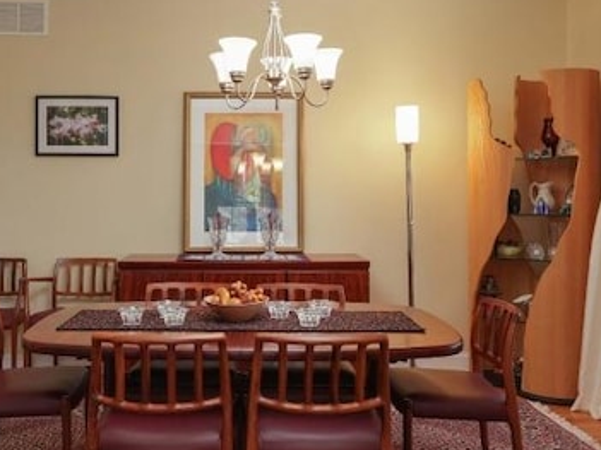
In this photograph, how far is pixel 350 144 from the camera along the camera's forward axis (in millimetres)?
4605

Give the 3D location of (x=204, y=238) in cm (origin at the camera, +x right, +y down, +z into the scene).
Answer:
(-65, 9, 452)

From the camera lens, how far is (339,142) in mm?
4599

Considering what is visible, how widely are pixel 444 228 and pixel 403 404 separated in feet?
7.34

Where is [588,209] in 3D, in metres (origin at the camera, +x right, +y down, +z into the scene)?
(1.63, -0.09, 4.02)

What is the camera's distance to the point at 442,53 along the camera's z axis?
464cm

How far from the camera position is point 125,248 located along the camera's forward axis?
14.9 ft

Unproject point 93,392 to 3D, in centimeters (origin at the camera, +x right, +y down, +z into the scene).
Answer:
(-67, 54, 217)

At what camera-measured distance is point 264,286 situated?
3.39m

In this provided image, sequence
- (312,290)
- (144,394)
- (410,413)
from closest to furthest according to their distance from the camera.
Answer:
(144,394) → (410,413) → (312,290)

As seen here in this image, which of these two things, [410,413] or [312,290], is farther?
[312,290]

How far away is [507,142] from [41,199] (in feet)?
10.3

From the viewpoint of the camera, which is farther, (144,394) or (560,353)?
(560,353)

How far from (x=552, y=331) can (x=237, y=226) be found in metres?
2.02

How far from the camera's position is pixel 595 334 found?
12.8ft

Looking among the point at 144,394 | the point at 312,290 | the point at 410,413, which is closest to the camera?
the point at 144,394

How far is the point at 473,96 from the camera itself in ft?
14.3

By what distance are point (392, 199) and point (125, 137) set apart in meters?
1.86

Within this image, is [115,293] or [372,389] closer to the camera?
[372,389]

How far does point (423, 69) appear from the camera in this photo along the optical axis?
183 inches

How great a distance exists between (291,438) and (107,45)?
3.22 meters

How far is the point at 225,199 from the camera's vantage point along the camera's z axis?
4521 mm

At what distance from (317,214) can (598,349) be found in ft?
6.02
